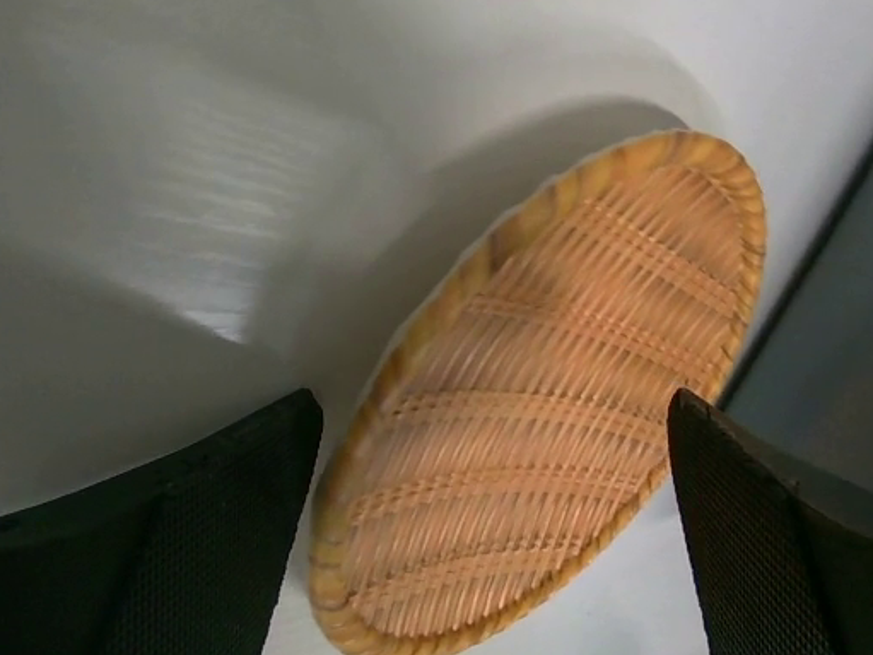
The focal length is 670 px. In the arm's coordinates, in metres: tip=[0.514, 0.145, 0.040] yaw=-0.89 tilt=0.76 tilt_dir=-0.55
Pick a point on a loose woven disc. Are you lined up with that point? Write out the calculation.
Loose woven disc: pixel (549, 404)
Spot straight below the gripper: (454, 371)
Gap right in the image: about 0.033 m
Gap up in the image: about -0.032 m
Image right, in the arm's axes = (cos(yaw), sin(yaw)) = (cos(-0.89), sin(-0.89)) = (0.629, -0.777)
Image up, in the arm's axes = (-sin(yaw), cos(yaw)) = (0.777, 0.629)
Move = gap right * image right + gap up * image up = 0.033 * (0.629, -0.777) + (-0.032) * (0.777, 0.629) = (-0.004, -0.046) m
Target = tip + move = (0.514, 0.145) + (-0.004, -0.046) = (0.510, 0.099) m
Length of the move = sqrt((-0.004)^2 + (-0.046)^2) = 0.046 m
Lined up (within 0.02 m)? 0.046 >= 0.02, so no
